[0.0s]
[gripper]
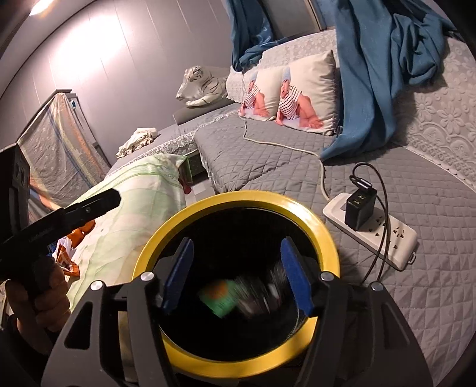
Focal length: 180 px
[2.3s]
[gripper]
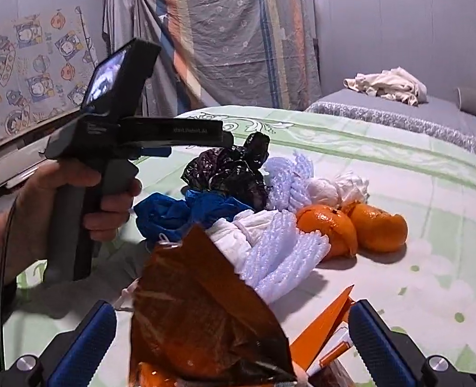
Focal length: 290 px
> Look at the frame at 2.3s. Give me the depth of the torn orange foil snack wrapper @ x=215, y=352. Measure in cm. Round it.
10
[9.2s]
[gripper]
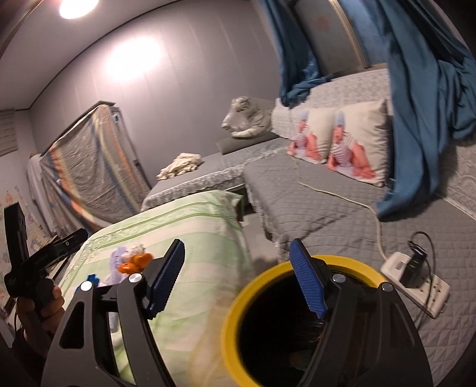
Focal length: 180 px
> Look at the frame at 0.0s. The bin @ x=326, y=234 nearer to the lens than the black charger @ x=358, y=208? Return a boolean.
true
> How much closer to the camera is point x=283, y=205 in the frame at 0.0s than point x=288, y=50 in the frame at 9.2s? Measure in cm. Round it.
106
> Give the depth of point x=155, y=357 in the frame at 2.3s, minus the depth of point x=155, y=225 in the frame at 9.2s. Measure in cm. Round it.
-50
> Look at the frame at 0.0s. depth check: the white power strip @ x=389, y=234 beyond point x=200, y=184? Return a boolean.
false
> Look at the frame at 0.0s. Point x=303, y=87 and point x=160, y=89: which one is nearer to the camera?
point x=303, y=87
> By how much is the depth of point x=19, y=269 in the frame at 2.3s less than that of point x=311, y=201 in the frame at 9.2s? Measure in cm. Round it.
47
